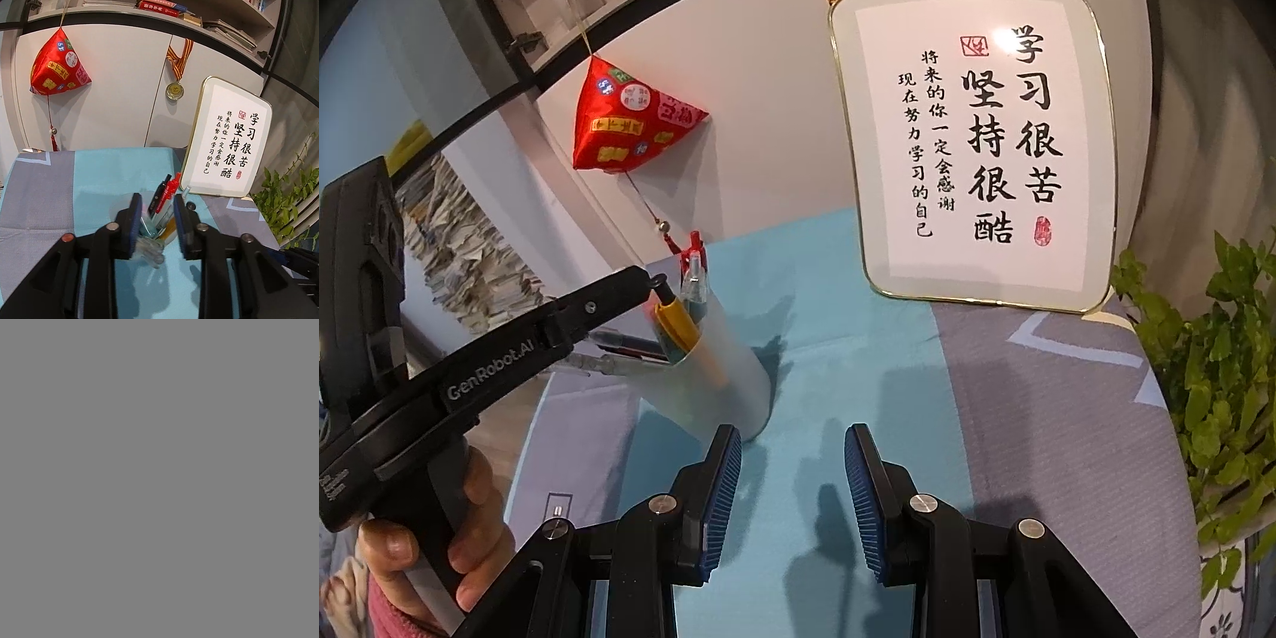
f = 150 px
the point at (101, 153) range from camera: 33 centimetres
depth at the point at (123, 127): 55 centimetres
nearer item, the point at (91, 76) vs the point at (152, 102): The point at (91, 76)
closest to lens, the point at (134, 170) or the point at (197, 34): The point at (134, 170)
